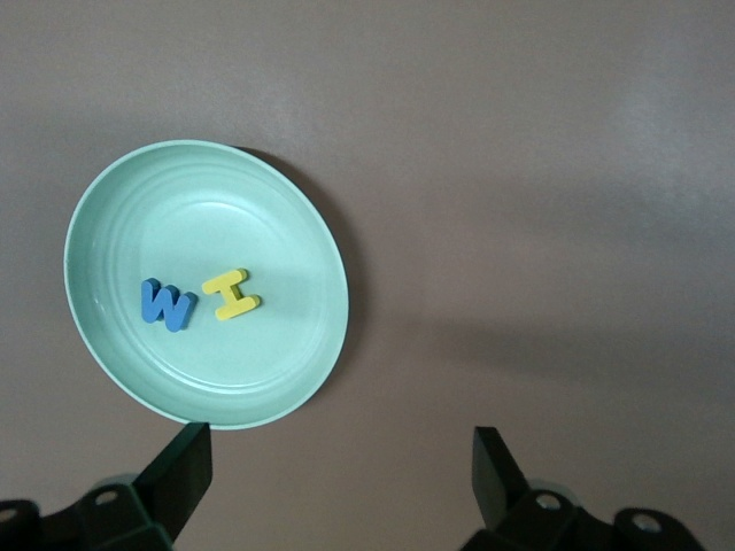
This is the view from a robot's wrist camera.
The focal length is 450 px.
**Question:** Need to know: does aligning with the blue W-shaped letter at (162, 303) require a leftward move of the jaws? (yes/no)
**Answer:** Yes

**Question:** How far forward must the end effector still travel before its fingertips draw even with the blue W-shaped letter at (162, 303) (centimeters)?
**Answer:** Roughly 15.5 centimeters

